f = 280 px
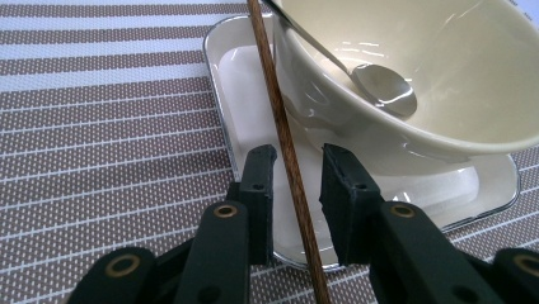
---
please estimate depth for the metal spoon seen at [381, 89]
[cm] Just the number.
15.9
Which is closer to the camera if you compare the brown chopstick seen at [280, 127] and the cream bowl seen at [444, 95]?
brown chopstick
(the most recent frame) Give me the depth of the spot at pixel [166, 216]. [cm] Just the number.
12.2
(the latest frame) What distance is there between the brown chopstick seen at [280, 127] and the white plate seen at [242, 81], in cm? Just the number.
5.5
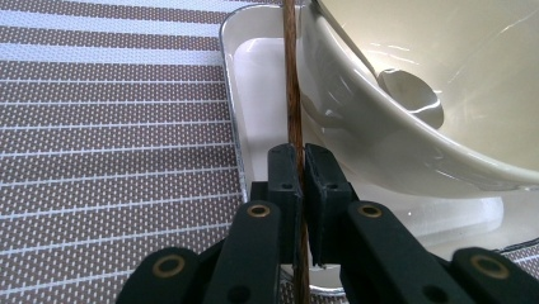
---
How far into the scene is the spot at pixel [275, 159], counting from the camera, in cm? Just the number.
9.3
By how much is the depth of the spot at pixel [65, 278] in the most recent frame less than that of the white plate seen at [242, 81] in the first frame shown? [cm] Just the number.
7.3
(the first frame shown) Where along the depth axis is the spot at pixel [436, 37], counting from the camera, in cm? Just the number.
15.5
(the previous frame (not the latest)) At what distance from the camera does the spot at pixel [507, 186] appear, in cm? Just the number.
14.6
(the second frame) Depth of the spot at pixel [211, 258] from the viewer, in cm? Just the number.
6.4
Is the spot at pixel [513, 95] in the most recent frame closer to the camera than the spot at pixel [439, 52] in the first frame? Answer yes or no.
Yes
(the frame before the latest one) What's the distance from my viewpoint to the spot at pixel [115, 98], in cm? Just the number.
14.7
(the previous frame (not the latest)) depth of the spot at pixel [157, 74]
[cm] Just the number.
16.0
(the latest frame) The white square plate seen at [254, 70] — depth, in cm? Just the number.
15.7
